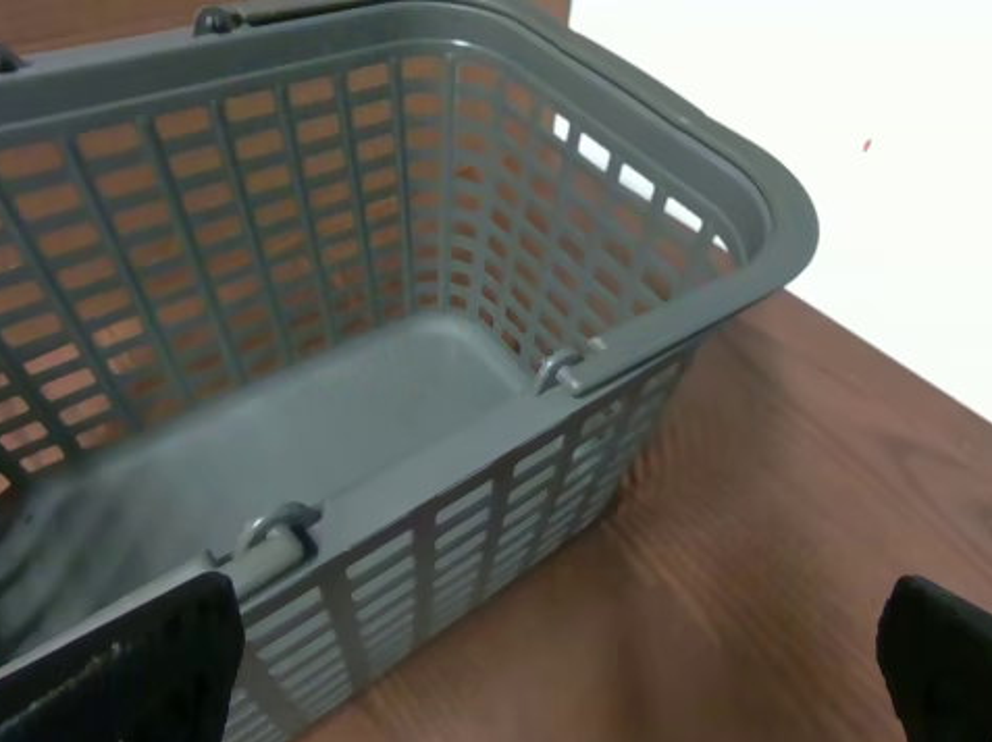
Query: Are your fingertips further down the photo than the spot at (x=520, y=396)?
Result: Yes.
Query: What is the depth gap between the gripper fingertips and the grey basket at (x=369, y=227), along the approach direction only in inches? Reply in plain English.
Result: Only counting the approach direction, the grey basket at (x=369, y=227) is forward of the fingertip plane by 15.7 inches.
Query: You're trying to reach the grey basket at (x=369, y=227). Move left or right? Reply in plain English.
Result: The grey basket at (x=369, y=227) is positioned to the gripper's left.
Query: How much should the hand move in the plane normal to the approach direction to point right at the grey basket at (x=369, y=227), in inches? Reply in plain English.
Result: The sideways and vertical offset from the gripper's axis to the grey basket at (x=369, y=227) is 5.2 inches left and 1.7 inches down.
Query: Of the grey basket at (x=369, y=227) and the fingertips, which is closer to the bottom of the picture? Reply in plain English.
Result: The fingertips are closer to the bottom edge than the grey basket at (x=369, y=227).
